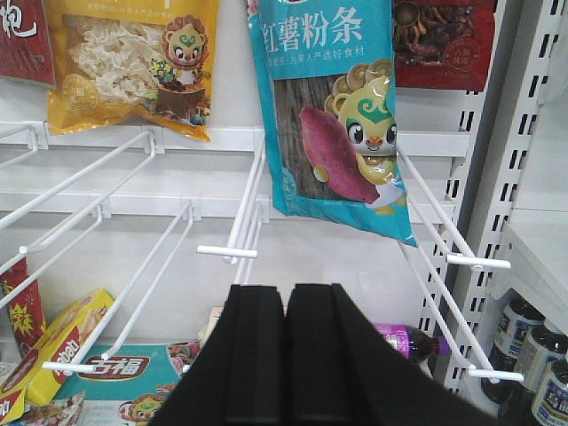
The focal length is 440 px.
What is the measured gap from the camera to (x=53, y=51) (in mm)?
473

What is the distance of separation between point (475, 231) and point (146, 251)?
1.642 feet

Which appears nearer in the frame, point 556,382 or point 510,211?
point 556,382

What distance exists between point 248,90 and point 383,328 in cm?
41.6

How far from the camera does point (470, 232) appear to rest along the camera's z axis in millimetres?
688

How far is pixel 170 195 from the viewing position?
607 millimetres

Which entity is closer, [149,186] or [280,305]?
[280,305]

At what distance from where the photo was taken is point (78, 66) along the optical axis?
47.2cm

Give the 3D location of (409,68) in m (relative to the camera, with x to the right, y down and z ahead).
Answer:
(0.143, -0.150, 0.495)

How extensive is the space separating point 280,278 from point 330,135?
0.997 feet

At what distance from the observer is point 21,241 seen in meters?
0.659

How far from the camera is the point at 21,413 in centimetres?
51.5

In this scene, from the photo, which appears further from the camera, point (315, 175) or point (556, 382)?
point (556, 382)

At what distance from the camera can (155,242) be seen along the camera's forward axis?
0.662m

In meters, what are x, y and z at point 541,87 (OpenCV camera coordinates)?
(0.325, -0.144, 0.552)

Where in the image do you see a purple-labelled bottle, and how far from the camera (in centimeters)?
(410, 341), 68.1 centimeters

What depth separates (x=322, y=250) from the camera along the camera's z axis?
666mm

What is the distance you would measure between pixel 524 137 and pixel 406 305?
1.002 feet
